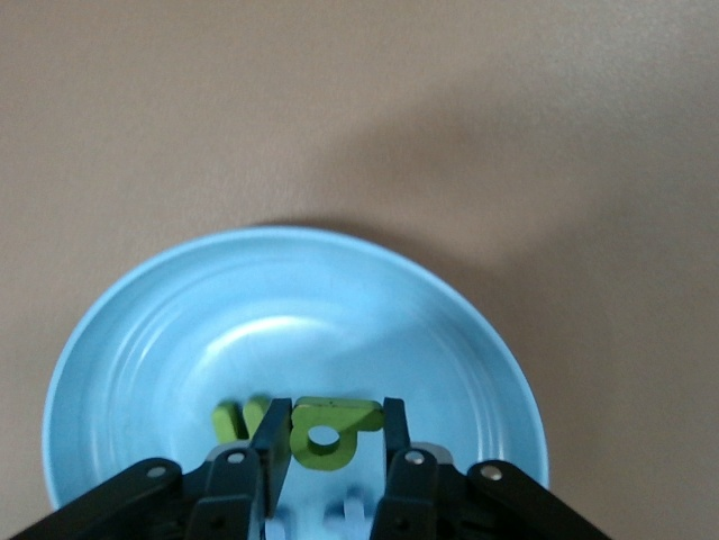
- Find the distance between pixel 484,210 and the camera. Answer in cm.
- 17 cm
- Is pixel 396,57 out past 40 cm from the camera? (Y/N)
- N
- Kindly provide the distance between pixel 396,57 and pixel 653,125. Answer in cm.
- 10 cm
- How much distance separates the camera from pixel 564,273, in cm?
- 17 cm
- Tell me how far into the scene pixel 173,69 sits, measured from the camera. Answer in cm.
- 17 cm
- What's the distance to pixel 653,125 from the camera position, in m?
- 0.16 m
